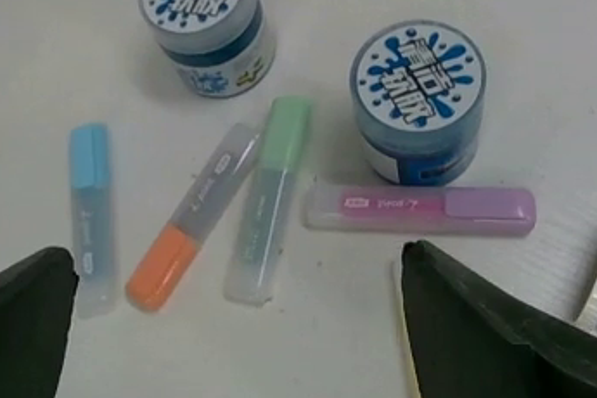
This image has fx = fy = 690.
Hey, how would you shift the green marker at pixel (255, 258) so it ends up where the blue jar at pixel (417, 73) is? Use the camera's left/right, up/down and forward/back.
right 7.7 cm, then up 9.3 cm, then back 4.8 cm
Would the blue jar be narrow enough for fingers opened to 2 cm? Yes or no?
no
